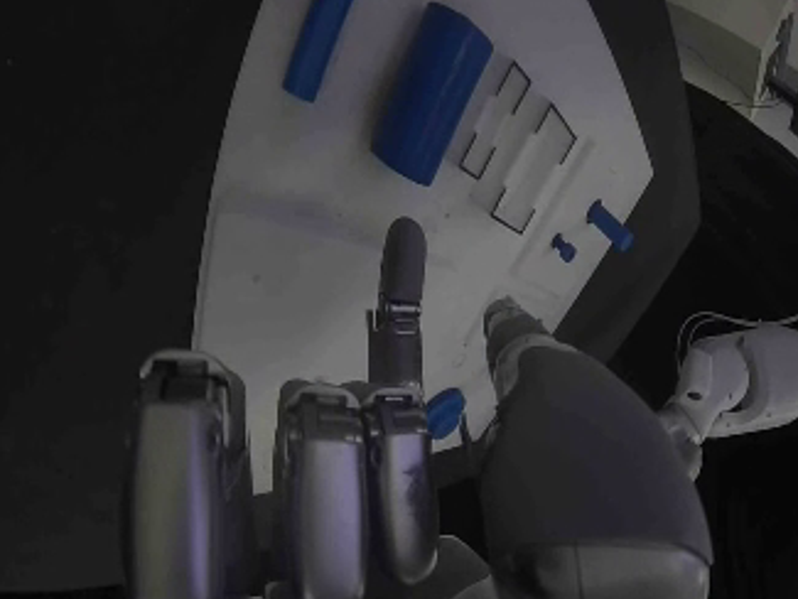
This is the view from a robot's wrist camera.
Actual length of the blue cylinder near <448, 57>, please. [cm] A rough figure will do.
Answer:
6cm
depth from camera for the blue bar near <308, 45>
[cm] A rough figure will do.
Answer:
10cm
Estimate the distance that separates the blue cylinder near <448, 57> and the blue bar near <308, 45>. [cm] A rough figure will do.
Answer:
6cm
